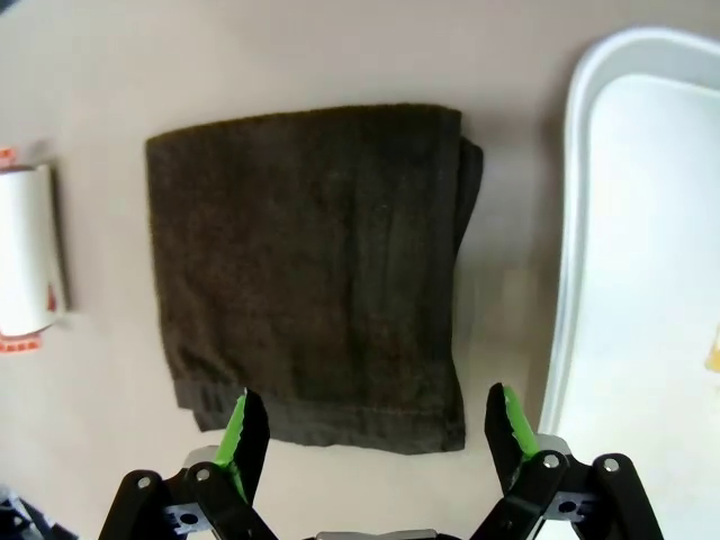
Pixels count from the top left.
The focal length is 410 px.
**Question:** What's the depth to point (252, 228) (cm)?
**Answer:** 18.8

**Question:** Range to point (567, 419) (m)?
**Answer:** 0.178

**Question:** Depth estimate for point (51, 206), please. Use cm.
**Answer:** 22.3

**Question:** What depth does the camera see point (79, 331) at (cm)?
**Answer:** 24.6

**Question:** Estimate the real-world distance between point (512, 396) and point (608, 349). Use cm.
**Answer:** 8.6

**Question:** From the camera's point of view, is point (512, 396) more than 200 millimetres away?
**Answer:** no

